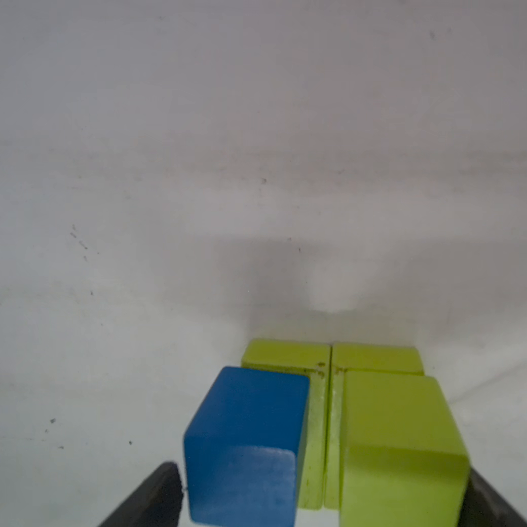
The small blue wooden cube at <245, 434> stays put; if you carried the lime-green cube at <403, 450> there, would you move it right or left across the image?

left

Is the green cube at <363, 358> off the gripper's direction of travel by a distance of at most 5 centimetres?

Yep.

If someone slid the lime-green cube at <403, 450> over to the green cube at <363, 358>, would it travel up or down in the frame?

up

